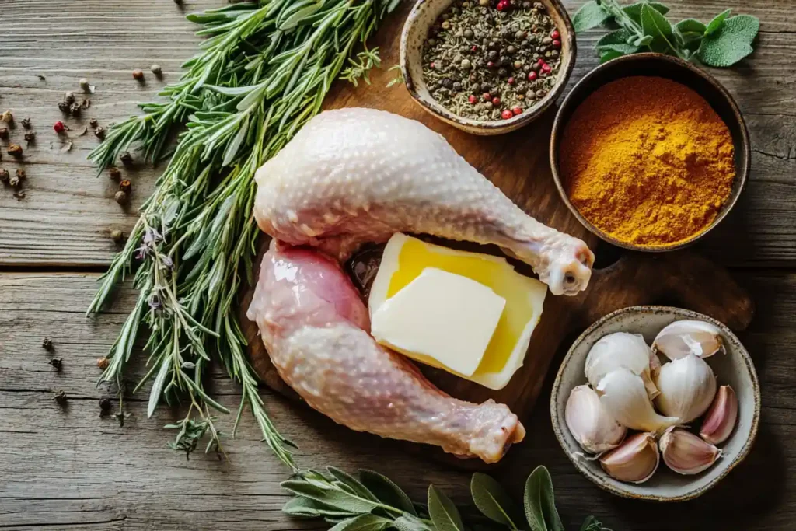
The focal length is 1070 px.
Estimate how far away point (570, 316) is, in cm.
49.5
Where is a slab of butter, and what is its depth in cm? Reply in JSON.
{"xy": [483, 272], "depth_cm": 48.1}
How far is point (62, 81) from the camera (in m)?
0.523
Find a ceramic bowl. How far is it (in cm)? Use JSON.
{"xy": [724, 371], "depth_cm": 47.9}
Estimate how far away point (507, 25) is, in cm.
48.6
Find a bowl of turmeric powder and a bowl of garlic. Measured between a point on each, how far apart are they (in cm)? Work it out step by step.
Bowl of turmeric powder: at (649, 152), depth: about 46.6 cm
Bowl of garlic: at (657, 403), depth: about 47.3 cm
Difference in the image plane: about 11.1 cm
Depth difference = 47.3 - 46.6 = 0.7 cm
Total distance = sqrt(difference in the image plane^2 + depth difference^2) = sqrt(11.1^2 + 0.7^2) = 11.1 cm
